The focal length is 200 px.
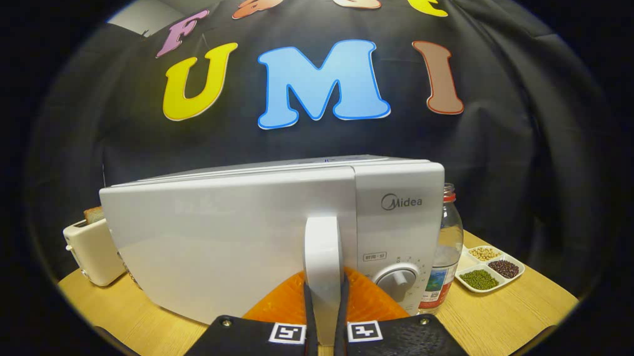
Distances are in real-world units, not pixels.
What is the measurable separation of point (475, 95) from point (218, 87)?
2.535 feet

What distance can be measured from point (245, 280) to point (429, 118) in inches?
22.18

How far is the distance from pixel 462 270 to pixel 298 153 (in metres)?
0.466

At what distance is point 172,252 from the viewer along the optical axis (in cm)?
15.8

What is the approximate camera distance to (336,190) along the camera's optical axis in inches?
5.66

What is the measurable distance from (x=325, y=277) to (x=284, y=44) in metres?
0.649

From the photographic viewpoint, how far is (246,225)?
0.490 ft

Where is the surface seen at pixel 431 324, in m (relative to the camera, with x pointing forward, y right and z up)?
(0.055, 0.049, -0.073)

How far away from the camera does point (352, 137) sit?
0.483m

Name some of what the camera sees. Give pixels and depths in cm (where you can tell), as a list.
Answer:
- bottle (446, 250): 17.8 cm
- toaster (92, 253)
- microwave (271, 232): 14.9 cm

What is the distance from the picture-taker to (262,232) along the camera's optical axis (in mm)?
150

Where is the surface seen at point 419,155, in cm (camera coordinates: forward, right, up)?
(48.5, 26.6, 7.0)

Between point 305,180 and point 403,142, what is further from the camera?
point 403,142

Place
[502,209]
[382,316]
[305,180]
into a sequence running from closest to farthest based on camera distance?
[382,316] → [305,180] → [502,209]

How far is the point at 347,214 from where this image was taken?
5.72 inches

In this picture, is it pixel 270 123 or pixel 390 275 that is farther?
pixel 270 123

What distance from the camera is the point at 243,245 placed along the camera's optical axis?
0.152 m

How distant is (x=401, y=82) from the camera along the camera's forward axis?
1.513 ft
